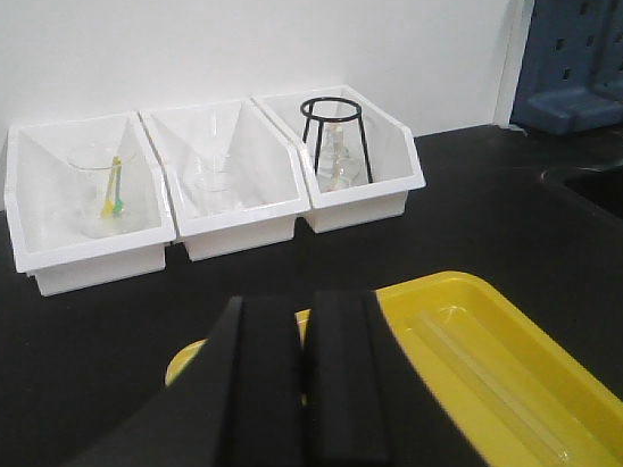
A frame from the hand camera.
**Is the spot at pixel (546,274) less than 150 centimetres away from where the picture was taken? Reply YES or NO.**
YES

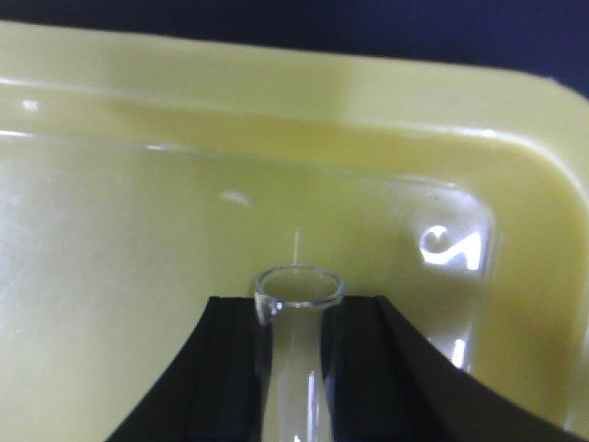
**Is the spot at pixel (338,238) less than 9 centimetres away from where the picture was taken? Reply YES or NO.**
NO

